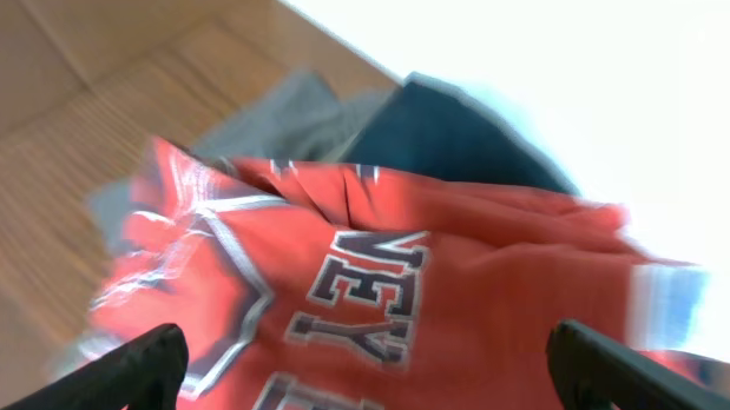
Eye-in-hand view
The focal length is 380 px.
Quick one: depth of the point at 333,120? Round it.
Estimated at 0.33 meters.
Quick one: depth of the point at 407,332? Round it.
Estimated at 0.16 meters.
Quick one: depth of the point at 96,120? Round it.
Estimated at 0.32 meters.
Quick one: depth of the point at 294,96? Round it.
Estimated at 0.34 meters.
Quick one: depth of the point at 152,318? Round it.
Estimated at 0.16 meters.
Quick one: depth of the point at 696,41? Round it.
Estimated at 0.21 meters.
